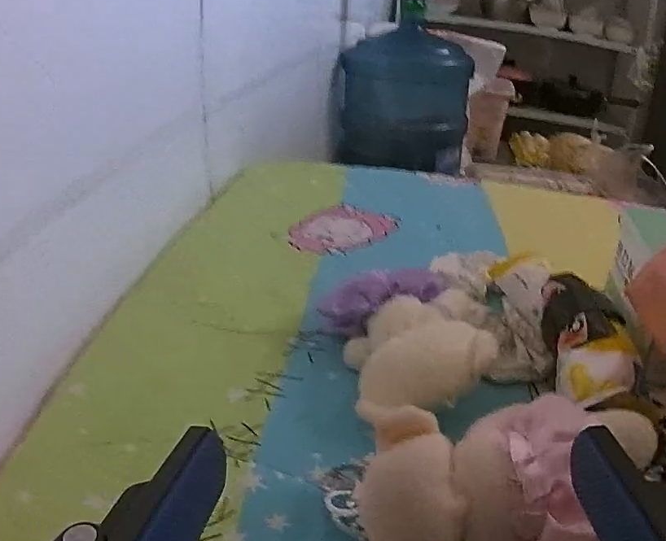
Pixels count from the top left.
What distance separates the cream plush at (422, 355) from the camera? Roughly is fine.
approx. 20 centimetres

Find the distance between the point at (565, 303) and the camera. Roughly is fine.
approx. 22 centimetres

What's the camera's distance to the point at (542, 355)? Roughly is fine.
approx. 23 centimetres

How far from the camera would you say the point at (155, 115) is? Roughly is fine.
approx. 33 centimetres

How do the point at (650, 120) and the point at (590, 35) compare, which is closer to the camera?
the point at (590, 35)

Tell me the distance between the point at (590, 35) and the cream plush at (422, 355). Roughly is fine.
approx. 192 centimetres

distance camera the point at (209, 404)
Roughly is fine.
approx. 22 centimetres

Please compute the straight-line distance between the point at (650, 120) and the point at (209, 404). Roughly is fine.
approx. 229 centimetres

